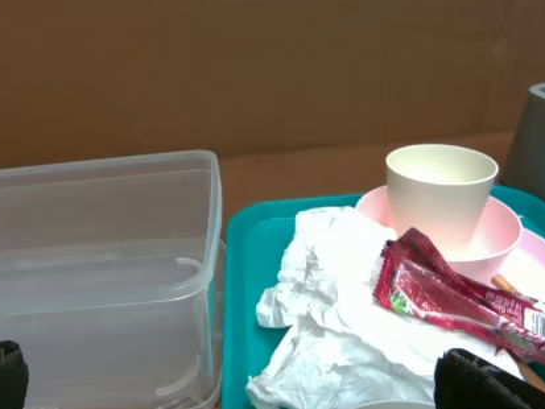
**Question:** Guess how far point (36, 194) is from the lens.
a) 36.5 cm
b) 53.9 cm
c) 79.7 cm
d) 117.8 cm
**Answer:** a) 36.5 cm

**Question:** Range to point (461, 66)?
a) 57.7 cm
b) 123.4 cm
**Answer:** a) 57.7 cm

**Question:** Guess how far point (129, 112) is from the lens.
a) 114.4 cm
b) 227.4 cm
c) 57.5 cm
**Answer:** c) 57.5 cm

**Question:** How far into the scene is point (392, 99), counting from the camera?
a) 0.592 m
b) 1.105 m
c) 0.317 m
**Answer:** a) 0.592 m

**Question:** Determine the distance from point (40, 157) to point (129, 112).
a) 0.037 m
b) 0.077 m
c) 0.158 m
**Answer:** c) 0.158 m

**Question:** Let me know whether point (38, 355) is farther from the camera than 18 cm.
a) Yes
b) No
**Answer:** a) Yes

